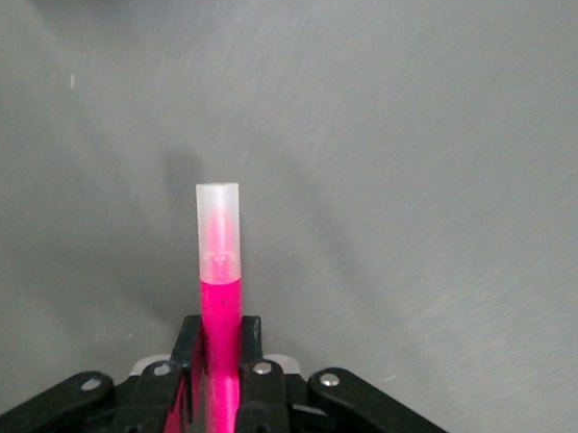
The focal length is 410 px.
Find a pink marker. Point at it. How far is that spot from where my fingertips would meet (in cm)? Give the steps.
Where the fingertips would meet: pixel (223, 357), depth ≈ 16.4 cm
Pink marker: pixel (217, 198), depth ≈ 14.2 cm
Forward = object depth − fingertip depth = 14.2 − 16.4 = -2.2 cm
Right of the fingertips ≈ -0.1 cm
Down from the fingertips ≈ -6.5 cm
Total distance = √(forward² + right² + down²) = √((-2.2)² + (-0.1)² + (-6.5)²) = 6.9 cm
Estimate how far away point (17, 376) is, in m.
0.18
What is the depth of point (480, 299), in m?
0.18
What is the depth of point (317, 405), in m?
0.11
